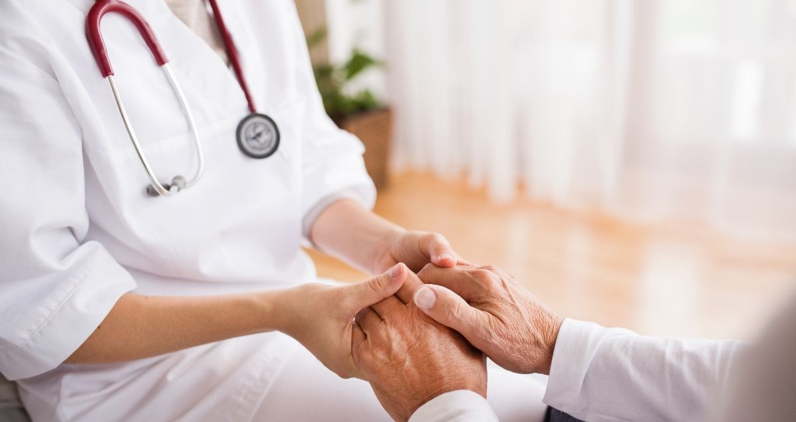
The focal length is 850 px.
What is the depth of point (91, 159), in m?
0.864
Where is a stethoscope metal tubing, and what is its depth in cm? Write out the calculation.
Location: (138, 144)
Endpoints: (112, 75), (186, 187)
Size in the image = √((186 − 112)² + (187 − 75)²) = 134 px
True size ≈ 14.0 cm
Depth = focal length × true size / size in the image = 850 × 14.0 / 134 = 88.8 cm
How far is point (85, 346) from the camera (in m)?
0.852
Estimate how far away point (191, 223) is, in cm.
93.4
